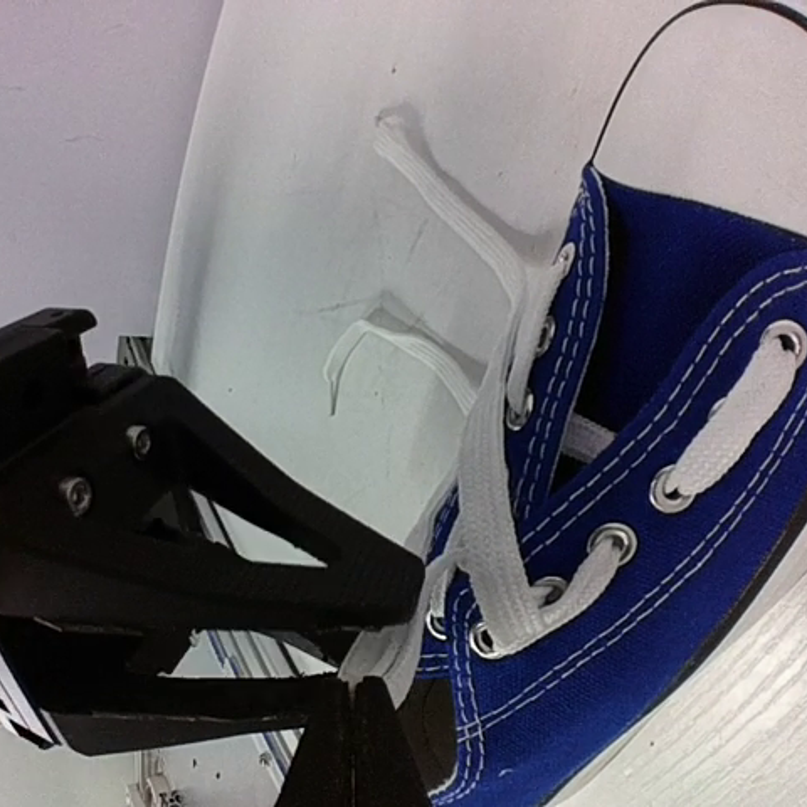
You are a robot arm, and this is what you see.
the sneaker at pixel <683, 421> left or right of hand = Right.
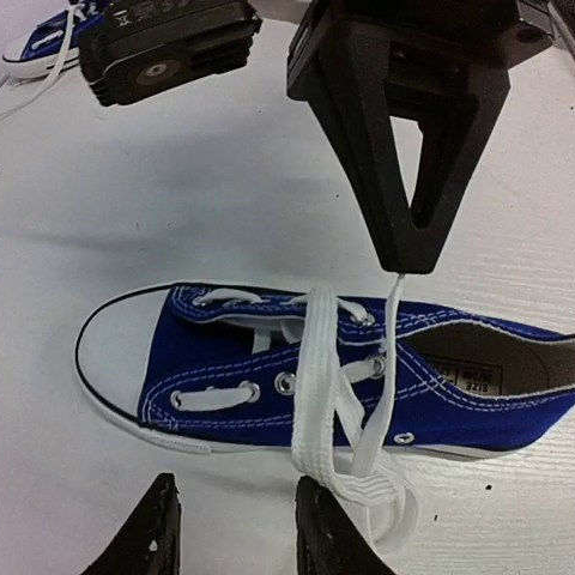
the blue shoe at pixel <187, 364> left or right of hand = Left.
